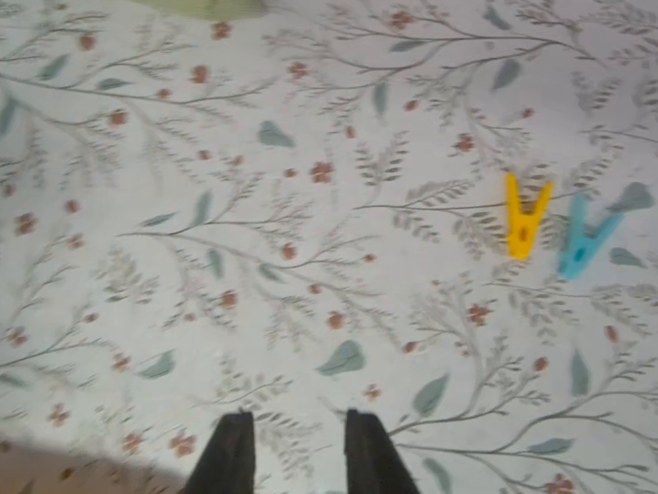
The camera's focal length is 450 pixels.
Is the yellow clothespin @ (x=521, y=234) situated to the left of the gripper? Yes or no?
No
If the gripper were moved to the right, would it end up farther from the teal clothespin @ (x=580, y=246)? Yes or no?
No
